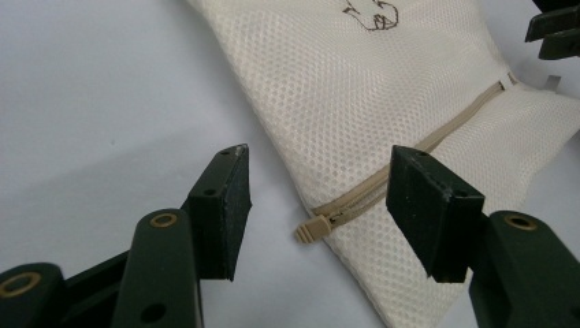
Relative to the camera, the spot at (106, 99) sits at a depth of 137 millimetres.
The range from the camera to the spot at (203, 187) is 77 millimetres.
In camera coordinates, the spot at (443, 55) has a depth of 266 millimetres.
